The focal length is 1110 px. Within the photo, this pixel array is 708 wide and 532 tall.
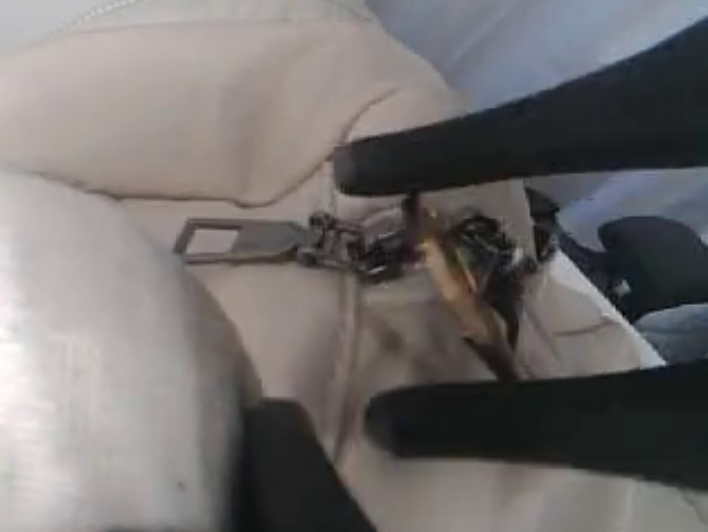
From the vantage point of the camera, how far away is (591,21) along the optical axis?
2.426 m

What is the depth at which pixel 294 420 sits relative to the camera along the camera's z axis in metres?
0.108

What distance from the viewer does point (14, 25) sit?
51.7cm

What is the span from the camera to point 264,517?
92mm

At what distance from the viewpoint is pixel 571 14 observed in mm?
2445

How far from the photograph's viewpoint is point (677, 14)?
2331 mm

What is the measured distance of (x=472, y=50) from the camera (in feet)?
8.496
